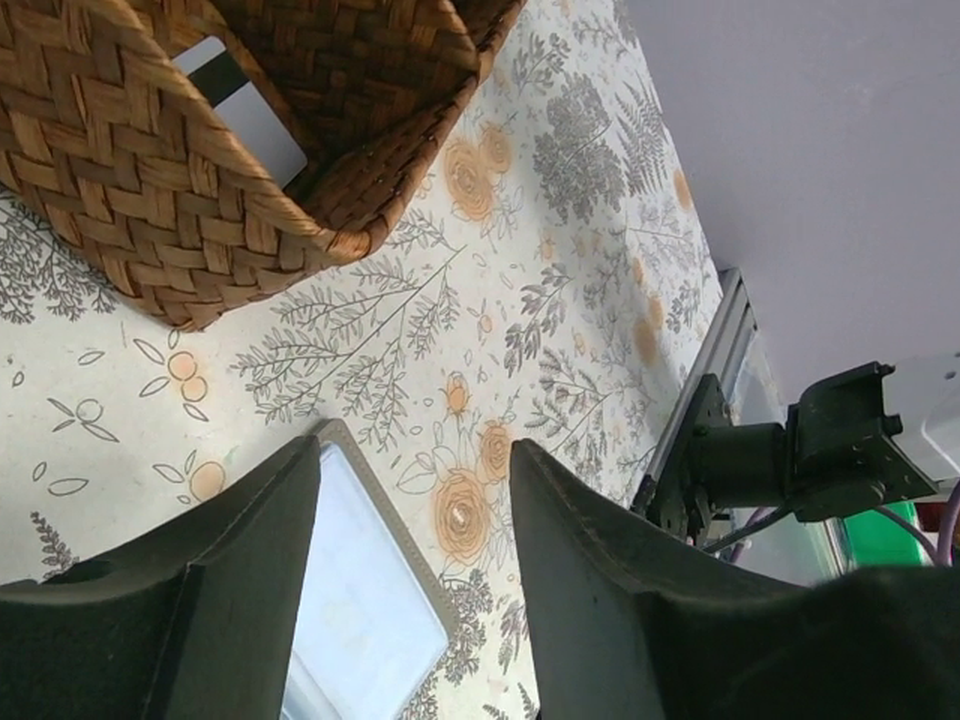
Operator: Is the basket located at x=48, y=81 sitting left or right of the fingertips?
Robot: left
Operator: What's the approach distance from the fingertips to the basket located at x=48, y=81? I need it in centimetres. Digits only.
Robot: 5.2
